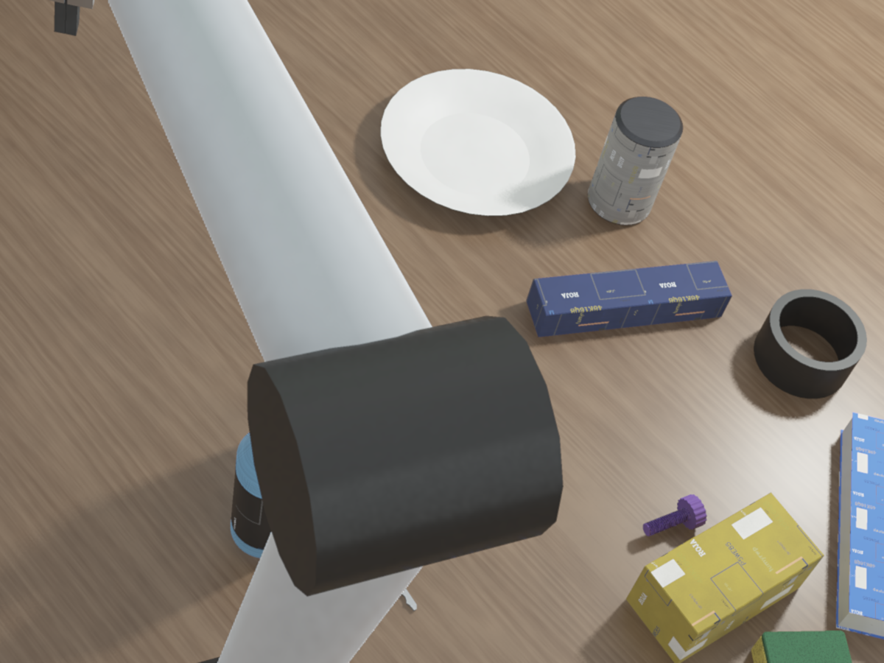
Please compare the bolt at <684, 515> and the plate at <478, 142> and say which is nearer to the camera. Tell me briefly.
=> Looks like the bolt.
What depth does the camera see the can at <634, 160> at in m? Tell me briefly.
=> It's roughly 1.43 metres from the lens.
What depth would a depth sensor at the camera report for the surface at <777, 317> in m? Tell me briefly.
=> Around 1.40 metres.
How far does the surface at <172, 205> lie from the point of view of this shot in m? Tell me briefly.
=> I'd say 1.43 metres.
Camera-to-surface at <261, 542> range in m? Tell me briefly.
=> I'd estimate 1.21 metres.
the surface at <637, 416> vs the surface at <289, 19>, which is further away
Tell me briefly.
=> The surface at <289, 19> is the farther one.
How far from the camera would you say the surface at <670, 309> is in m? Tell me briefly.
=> 1.42 metres.
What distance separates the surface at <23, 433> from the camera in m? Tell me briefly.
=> 1.26 metres from the camera.
